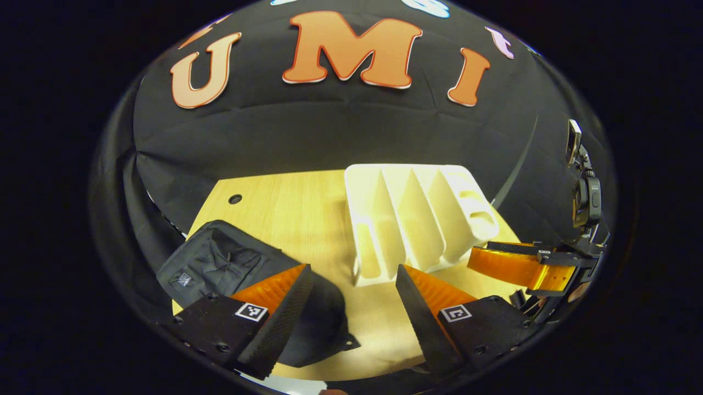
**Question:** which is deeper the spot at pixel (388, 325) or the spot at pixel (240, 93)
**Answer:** the spot at pixel (240, 93)

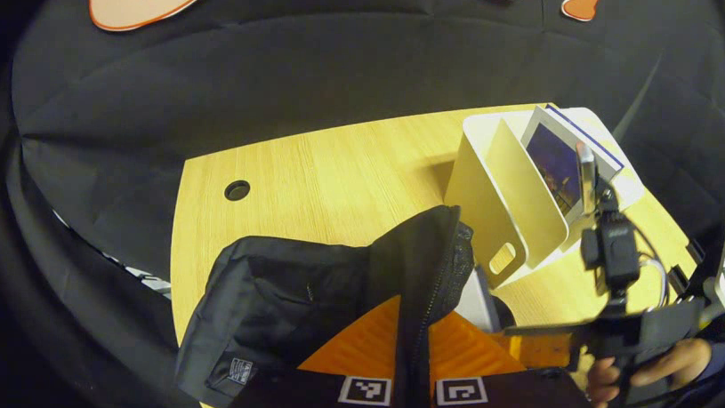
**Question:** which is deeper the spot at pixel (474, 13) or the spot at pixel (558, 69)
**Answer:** the spot at pixel (558, 69)

